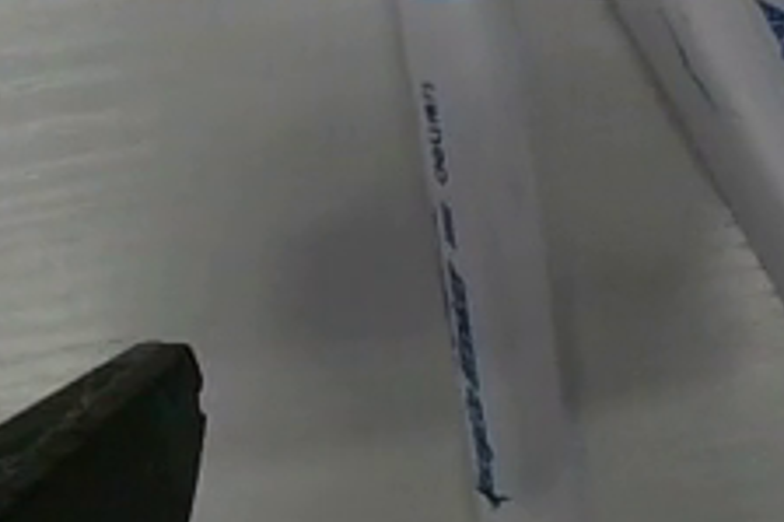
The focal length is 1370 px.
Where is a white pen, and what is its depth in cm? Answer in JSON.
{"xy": [460, 43], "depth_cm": 16.0}
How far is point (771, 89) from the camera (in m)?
0.163
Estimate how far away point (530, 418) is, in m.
0.178
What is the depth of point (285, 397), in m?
0.176
